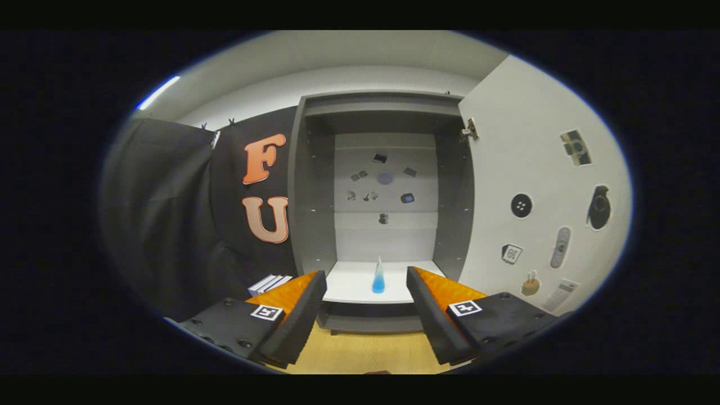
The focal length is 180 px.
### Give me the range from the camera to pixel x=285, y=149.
81.3 centimetres.

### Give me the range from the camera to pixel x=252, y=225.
86.3 centimetres.

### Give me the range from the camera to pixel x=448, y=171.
51.0 centimetres.

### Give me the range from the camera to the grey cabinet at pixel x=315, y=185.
46.7 centimetres.

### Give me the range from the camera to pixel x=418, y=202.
64.4 centimetres.

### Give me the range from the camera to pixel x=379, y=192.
64.8 centimetres.

